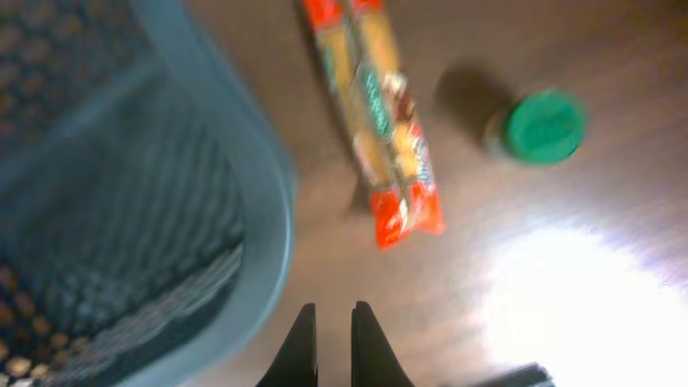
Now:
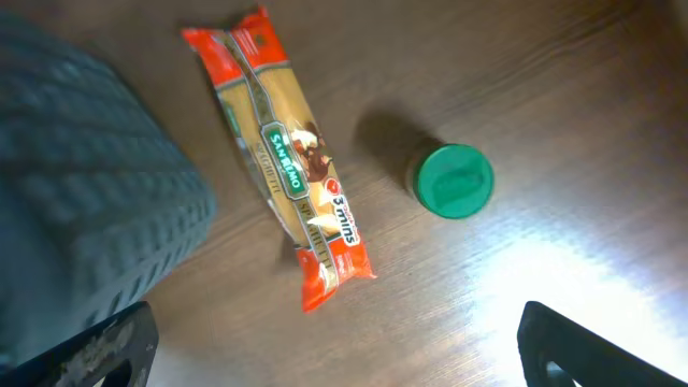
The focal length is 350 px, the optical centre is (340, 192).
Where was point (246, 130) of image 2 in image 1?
[340, 71]
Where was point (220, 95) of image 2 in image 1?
[319, 36]
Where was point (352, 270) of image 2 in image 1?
[426, 214]
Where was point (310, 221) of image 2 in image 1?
[392, 161]
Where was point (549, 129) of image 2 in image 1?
[632, 98]
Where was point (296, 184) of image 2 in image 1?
[382, 125]
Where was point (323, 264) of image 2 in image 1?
[403, 202]
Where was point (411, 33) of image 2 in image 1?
out of view
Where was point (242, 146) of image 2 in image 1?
[333, 86]
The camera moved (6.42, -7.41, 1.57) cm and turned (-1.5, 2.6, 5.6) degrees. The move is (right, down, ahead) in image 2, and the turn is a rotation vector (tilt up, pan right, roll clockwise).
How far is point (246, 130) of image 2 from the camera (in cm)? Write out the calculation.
Same point in image 1: (340, 71)
Lens distortion: small
Without the rotation = (340, 71) rotated by (1.5, -2.6, -5.6) degrees = (312, 62)
Shift in y = 62 − 130 = -68 px
Pixels from centre = 62 − 192 = -130 px
Depth = (focal length × move down − pixels from centre × move ahead) ÷ shift = (350 × (-7.41) − (-130) × 1.57) ÷ (-68) = (-2593.5 − (-204.1)) ÷ (-68) = -2389.4 ÷ (-68) = 35.1 cm
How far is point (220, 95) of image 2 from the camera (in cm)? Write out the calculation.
Same point in image 1: (319, 36)
Lens distortion: small
Without the rotation = (319, 36) rotated by (1.5, -2.6, -5.6) degrees = (287, 28)
Shift in x = 287 − 220 = 67 px
Pixels from centre = 287 − 340 = -53 px
Depth = (focal length × move right − pixels from centre × move ahead) ÷ shift = (350 × 6.42 − (-53) × 1.57) ÷ 67 = (2247 − (-83.21)) ÷ 67 = 2330.21 ÷ 67 = 34.8 cm
